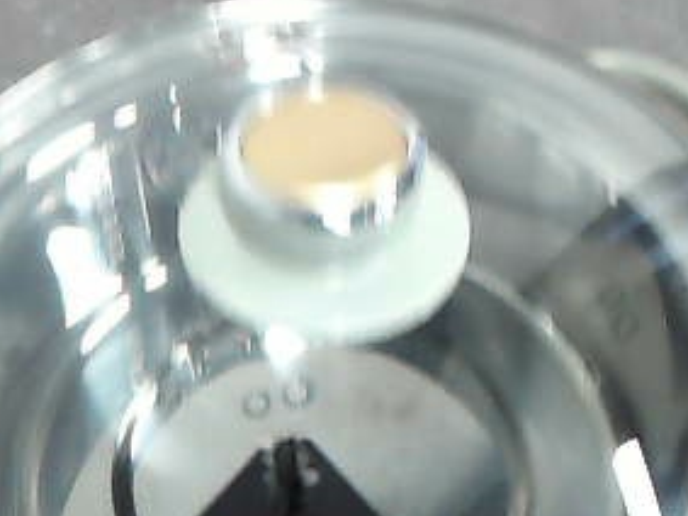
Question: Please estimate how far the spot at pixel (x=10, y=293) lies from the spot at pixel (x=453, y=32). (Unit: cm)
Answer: 16 centimeters

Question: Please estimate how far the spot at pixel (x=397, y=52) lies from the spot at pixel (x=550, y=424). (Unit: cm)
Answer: 13 centimeters

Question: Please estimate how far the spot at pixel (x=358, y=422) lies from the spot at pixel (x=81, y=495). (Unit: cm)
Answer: 10 centimeters

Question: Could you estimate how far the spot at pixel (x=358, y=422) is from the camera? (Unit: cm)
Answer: 39 centimeters

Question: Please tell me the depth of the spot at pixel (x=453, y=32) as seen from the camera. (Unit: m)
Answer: 0.36 meters

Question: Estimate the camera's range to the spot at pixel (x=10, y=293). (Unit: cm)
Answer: 33 centimeters

